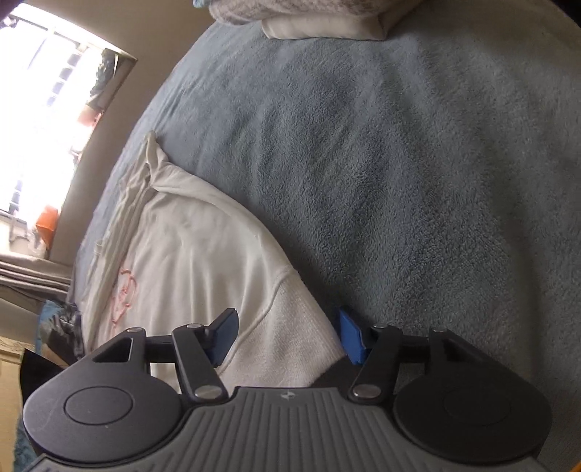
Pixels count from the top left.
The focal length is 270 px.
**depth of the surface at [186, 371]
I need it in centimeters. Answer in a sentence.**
Measured from the camera, the surface at [186, 371] is 6.5cm away.

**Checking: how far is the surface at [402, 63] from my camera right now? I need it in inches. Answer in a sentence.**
The estimated depth of the surface at [402, 63] from the camera is 5.9in.

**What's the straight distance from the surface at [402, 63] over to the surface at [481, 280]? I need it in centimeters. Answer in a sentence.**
Between the surface at [402, 63] and the surface at [481, 280], the distance is 15.8cm.

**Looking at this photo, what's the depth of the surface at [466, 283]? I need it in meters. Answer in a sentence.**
Seen from the camera, the surface at [466, 283] lies at a depth of 0.102m.

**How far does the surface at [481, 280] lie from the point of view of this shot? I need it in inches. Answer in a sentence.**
The range from the camera to the surface at [481, 280] is 3.8in.

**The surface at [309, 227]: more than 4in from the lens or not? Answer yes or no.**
yes

